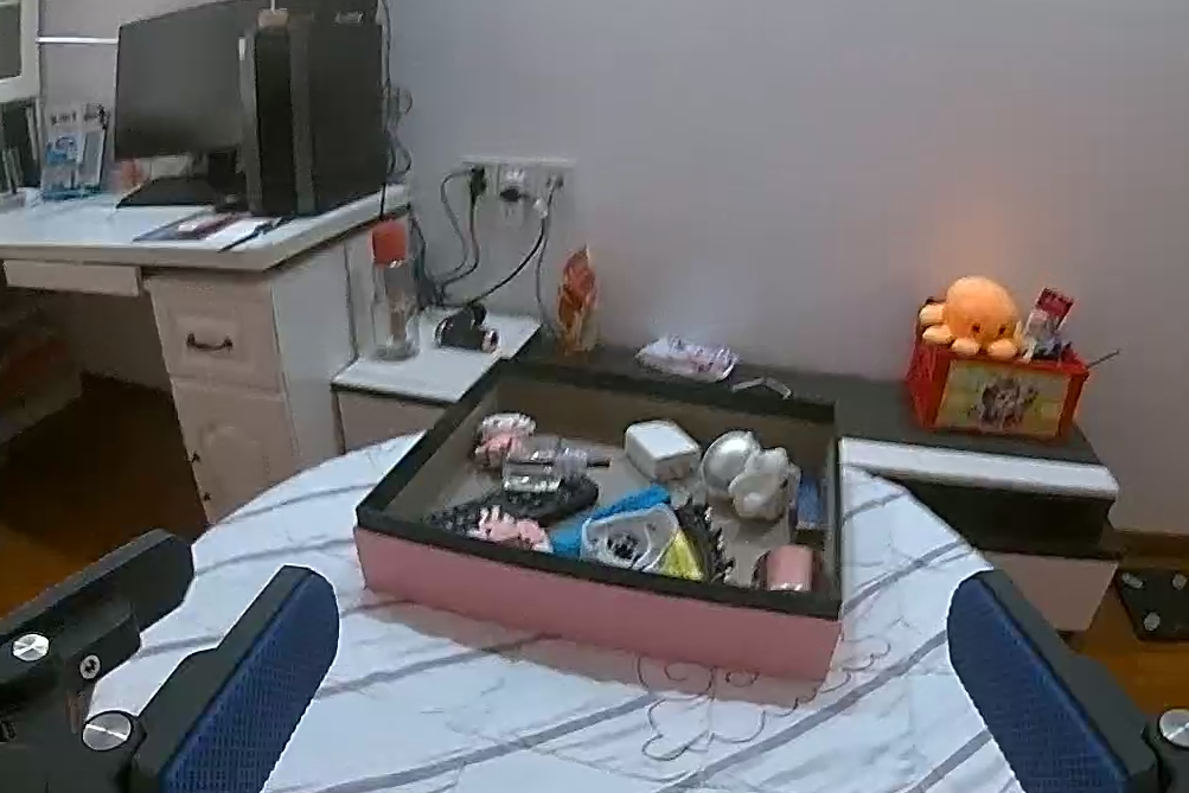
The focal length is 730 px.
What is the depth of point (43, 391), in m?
1.820
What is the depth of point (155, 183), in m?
1.527
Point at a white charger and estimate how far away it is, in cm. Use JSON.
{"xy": [658, 447], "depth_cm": 54.4}
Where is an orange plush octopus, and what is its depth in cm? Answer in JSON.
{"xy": [978, 314], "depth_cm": 121.3}
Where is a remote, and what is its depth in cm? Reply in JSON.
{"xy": [522, 499], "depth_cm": 48.9}
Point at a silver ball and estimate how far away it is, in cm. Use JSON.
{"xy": [729, 459], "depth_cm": 51.0}
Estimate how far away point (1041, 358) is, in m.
1.253
